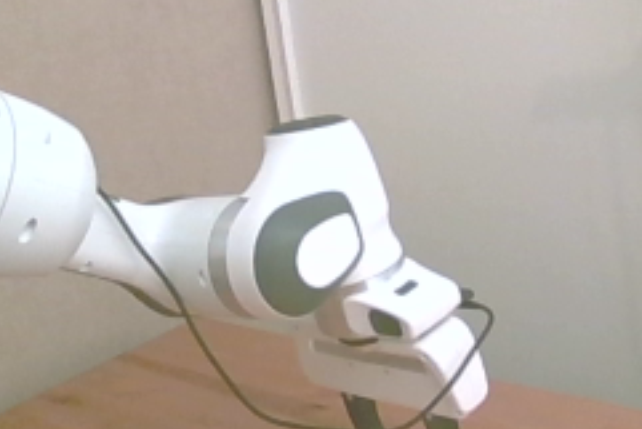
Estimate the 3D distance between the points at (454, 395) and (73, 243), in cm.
34.4
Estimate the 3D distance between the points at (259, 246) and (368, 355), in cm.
19.5
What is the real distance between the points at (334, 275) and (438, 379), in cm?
13.2
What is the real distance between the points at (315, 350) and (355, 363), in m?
0.051
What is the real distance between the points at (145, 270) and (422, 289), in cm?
21.7
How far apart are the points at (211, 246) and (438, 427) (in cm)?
25.4
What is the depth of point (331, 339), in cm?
91.7
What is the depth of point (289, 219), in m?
0.748
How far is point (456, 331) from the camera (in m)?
0.828
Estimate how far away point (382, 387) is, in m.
0.888
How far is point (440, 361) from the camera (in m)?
0.811
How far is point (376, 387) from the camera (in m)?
0.894
